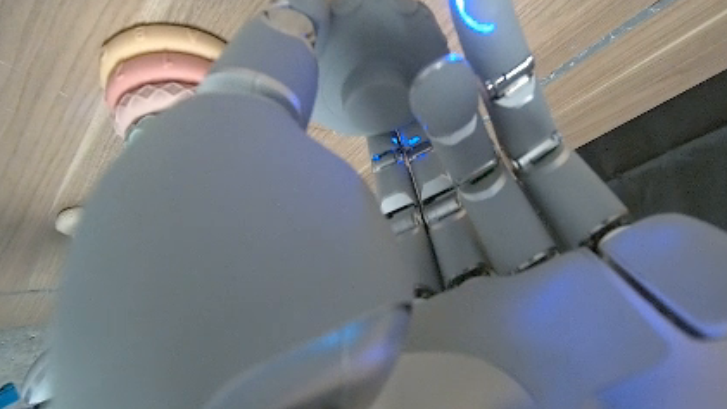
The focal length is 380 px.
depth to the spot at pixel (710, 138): 47cm
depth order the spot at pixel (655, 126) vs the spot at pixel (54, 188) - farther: the spot at pixel (655, 126)
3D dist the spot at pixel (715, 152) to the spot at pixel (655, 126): 9cm
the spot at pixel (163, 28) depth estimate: 27cm
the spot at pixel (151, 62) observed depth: 26cm
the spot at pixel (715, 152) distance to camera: 46cm
